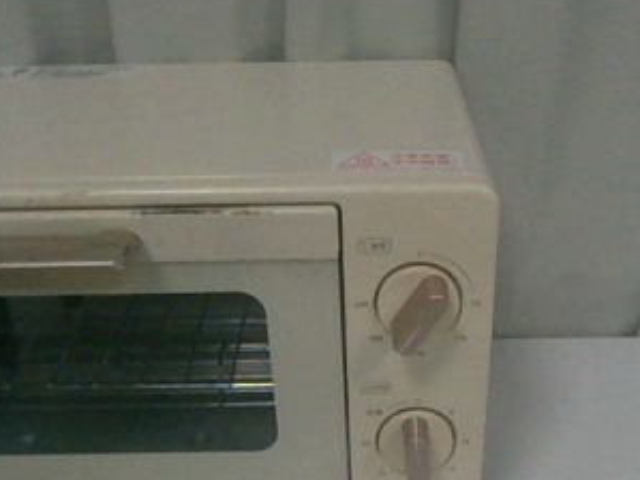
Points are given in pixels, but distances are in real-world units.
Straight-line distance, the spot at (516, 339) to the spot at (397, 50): 238 millimeters.
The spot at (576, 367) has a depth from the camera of 592 millimeters.
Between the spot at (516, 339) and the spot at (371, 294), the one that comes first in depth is the spot at (371, 294).
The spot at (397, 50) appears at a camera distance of 522 millimeters.
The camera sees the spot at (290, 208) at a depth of 346 millimeters.
